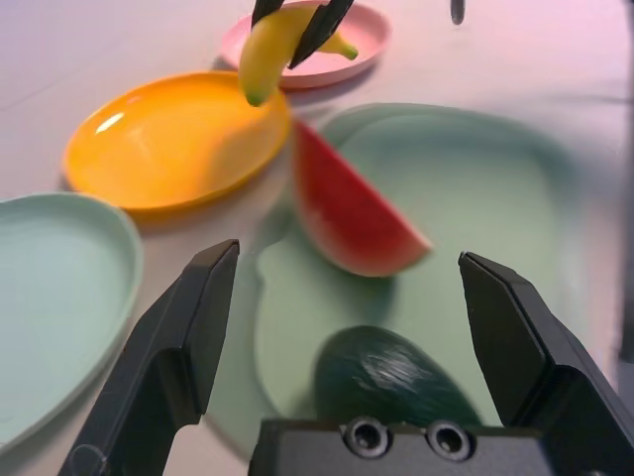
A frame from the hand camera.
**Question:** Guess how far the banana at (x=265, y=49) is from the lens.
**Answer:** About 0.289 m.

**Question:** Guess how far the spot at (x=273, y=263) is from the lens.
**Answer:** About 0.271 m.

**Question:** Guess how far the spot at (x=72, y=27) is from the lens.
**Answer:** About 0.568 m.

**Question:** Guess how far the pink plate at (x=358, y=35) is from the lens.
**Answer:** About 0.472 m.

